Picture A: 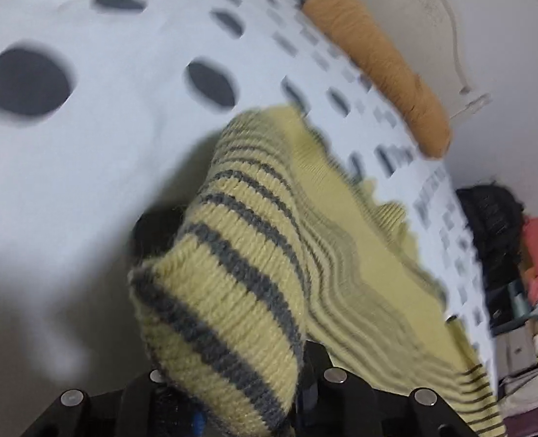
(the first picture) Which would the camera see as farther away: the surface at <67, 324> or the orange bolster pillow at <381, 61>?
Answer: the orange bolster pillow at <381, 61>
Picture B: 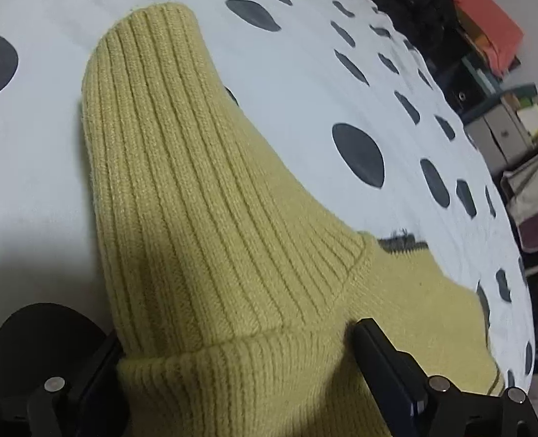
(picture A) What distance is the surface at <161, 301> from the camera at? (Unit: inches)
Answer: roughly 2.5 in
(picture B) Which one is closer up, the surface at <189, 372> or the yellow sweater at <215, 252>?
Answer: the surface at <189, 372>
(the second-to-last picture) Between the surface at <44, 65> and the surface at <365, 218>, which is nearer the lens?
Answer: the surface at <44, 65>
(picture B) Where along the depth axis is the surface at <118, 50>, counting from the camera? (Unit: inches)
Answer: roughly 3.9 in
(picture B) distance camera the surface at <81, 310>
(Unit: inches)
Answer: roughly 3.6 in
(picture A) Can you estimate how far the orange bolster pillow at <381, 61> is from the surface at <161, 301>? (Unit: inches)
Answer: roughly 47.4 in
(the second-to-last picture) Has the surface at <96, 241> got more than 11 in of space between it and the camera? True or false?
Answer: false
